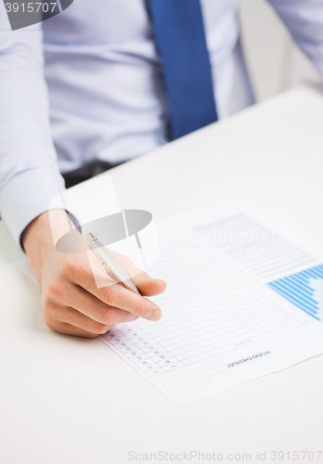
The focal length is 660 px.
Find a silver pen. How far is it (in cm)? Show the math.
Location: (110, 263)
Endpoints: (85, 232), (140, 295)
Size in pixels = √((140 − 85)² + (295 − 232)²) = 84 px
Physical size ≈ 9.5 cm
Distance = focal length × physical size / size in pixels = 660 × 9.5 / 84 = 74.6 cm
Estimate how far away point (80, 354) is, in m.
0.79
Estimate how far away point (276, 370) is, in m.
0.75
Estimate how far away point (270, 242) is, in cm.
96.3
